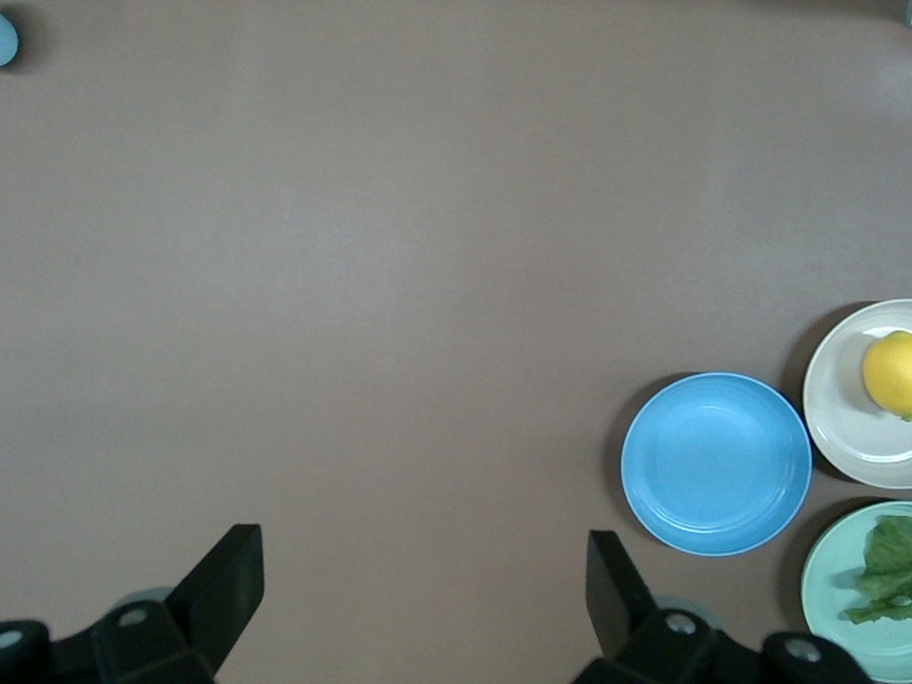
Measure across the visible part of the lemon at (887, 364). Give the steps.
Physical size ≈ 7.5 cm
Endpoints: (887, 335), (887, 409)
Size in pixels = 409 - 335 = 74 px
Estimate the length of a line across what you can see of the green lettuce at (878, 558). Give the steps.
Physical size ≈ 10.5 cm
Endpoints: (878, 520), (878, 619)
Size in pixels = 619 - 520 = 99 px
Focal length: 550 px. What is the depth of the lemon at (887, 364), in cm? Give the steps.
Distance from the camera = focal length * physical size / size in pixels = 550 * 7.5 / 74 = 55.7 cm
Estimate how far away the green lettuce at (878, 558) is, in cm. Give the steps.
Distance from the camera = focal length * physical size / size in pixels = 550 * 10.5 / 99 = 58.3 cm
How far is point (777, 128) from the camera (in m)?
0.576
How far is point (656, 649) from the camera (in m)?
0.096
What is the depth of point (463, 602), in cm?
62.2
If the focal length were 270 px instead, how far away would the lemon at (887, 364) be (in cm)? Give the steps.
Distance from the camera = focal length * physical size / size in pixels = 270 * 7.5 / 74 = 27.4 cm
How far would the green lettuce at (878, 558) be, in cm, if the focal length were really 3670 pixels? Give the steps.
Distance from the camera = focal length * physical size / size in pixels = 3670 * 10.5 / 99 = 389.2 cm
